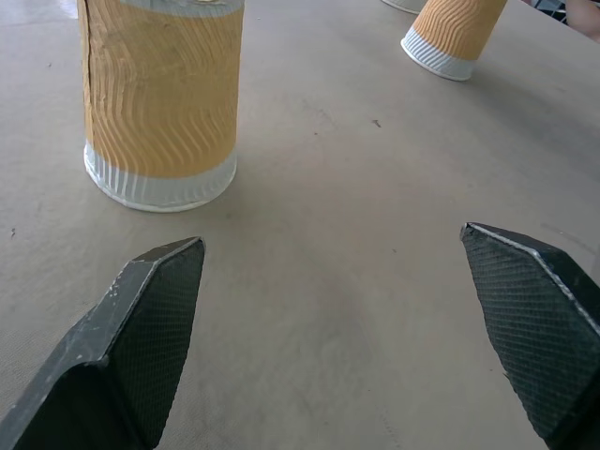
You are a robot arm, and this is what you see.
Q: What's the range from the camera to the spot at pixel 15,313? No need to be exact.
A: I'd estimate 4 inches.
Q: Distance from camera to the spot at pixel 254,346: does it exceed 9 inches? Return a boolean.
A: False
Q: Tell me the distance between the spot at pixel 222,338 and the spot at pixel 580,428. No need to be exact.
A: I'd say 4 inches.
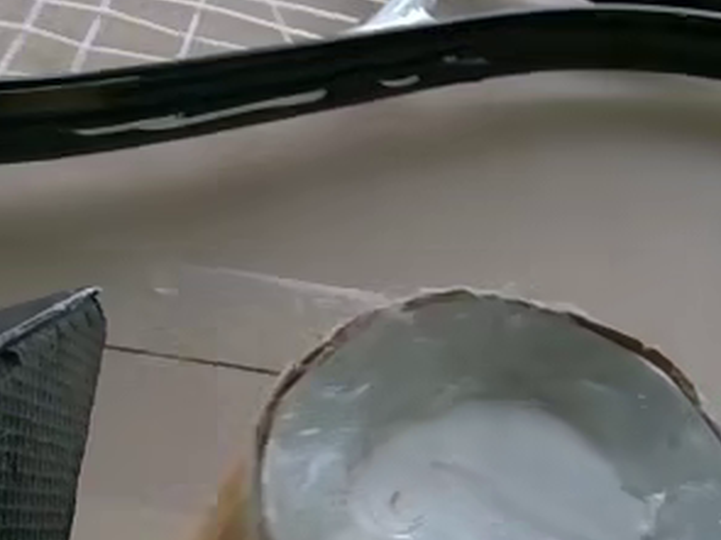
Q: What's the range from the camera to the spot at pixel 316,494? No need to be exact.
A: I'd estimate 3 inches.
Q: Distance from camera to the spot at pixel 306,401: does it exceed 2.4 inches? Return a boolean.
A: True
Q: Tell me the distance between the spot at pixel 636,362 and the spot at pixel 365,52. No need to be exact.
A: I'd say 5 inches.
